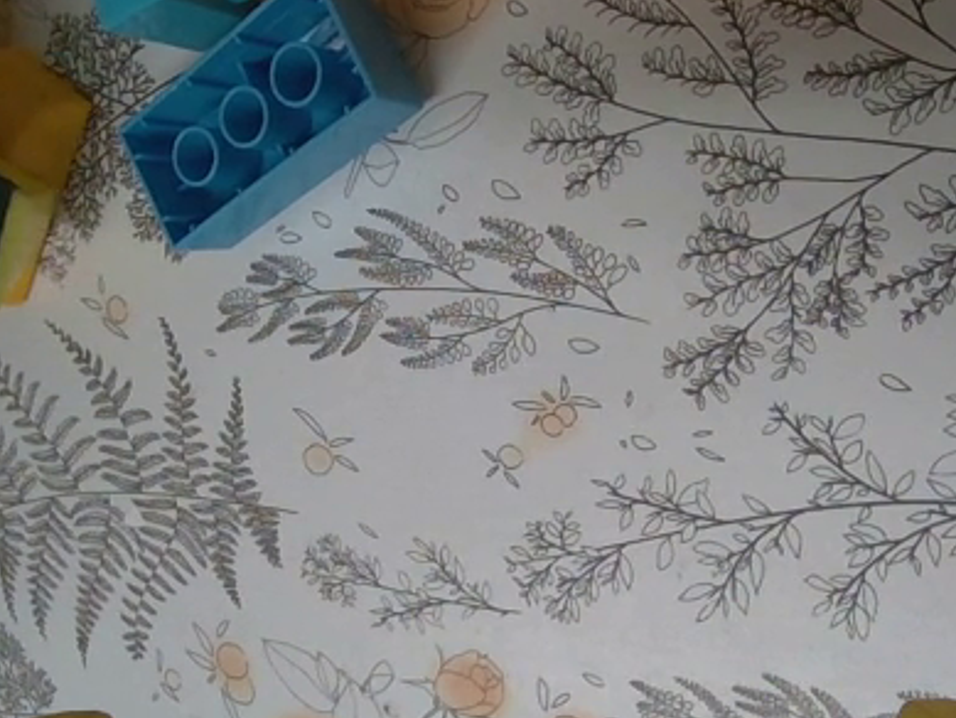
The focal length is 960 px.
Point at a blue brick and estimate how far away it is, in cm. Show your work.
Location: (305, 84)
Edge pixels: (153, 199), (383, 22)
Size in the image = √((383 − 153)² + (199 − 22)²) = 290 px
Actual size ≈ 6.6 cm
Depth = focal length × actual size / size in the image = 960 × 6.6 / 290 = 21.8 cm
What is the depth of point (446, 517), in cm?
22.3
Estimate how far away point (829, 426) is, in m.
0.183
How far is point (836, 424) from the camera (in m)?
0.182
